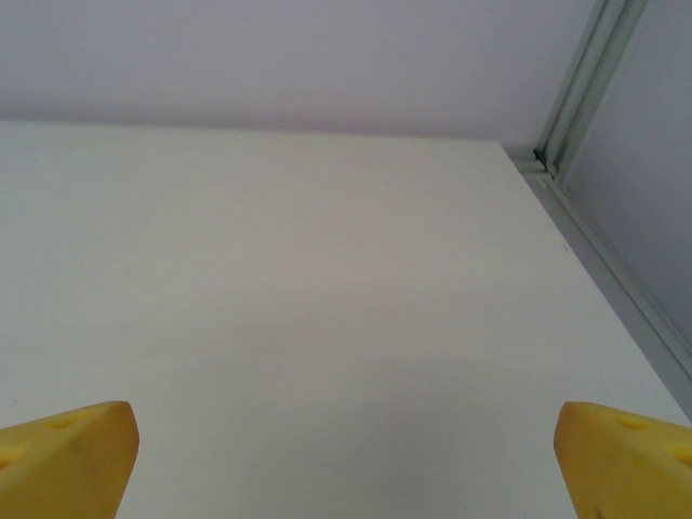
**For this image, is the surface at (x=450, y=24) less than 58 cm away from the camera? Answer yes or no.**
Yes

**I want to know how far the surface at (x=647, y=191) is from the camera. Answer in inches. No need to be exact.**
16 in

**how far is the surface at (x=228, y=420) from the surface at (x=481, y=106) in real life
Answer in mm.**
464 mm

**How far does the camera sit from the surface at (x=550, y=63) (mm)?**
488 mm

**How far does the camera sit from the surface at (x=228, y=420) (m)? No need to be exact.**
0.23 m

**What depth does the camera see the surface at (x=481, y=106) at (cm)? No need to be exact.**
52 cm

